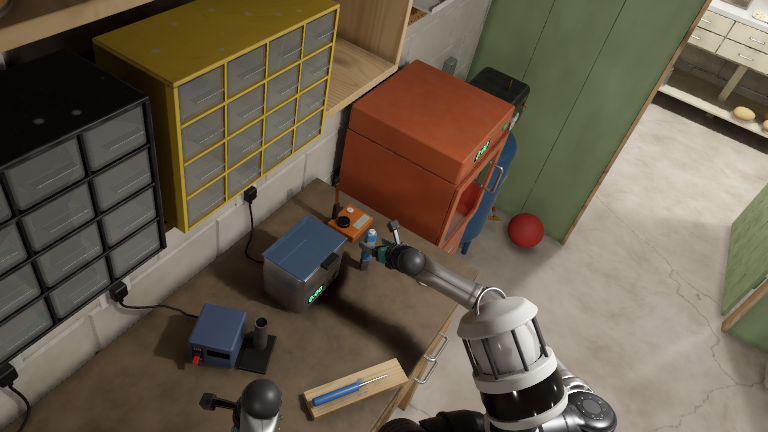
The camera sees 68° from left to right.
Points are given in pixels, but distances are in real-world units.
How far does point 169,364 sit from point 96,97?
84.7cm

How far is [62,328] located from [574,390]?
1.08 meters

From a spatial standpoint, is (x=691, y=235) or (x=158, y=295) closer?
(x=158, y=295)

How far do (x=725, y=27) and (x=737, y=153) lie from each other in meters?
0.97

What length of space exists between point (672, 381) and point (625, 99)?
53.77 inches

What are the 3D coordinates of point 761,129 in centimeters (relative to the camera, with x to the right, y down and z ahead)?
(292.9, -67.1, 440.2)

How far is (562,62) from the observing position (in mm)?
2710

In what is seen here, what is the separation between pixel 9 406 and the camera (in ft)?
3.95

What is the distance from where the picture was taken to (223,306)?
1420mm

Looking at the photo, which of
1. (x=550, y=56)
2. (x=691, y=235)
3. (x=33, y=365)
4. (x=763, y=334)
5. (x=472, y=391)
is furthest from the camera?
(x=691, y=235)

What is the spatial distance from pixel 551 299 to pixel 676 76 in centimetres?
292.6

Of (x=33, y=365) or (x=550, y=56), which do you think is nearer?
(x=33, y=365)

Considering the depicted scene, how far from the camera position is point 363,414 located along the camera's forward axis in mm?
1380

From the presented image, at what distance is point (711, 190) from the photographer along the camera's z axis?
3.96 metres

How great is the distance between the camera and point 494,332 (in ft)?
2.81

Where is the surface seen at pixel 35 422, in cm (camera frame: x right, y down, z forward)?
(-75.4, 44.7, 122.8)

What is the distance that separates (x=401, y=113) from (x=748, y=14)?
3.54m

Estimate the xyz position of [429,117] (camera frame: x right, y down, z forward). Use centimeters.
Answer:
(14.9, -32.3, 186.3)

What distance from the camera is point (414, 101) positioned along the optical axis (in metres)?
1.91

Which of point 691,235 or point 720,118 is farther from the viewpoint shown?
point 720,118

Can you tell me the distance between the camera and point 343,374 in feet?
4.74

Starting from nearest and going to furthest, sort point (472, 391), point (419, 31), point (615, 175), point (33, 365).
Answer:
point (33, 365) → point (419, 31) → point (472, 391) → point (615, 175)

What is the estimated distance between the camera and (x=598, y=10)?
98.54 inches
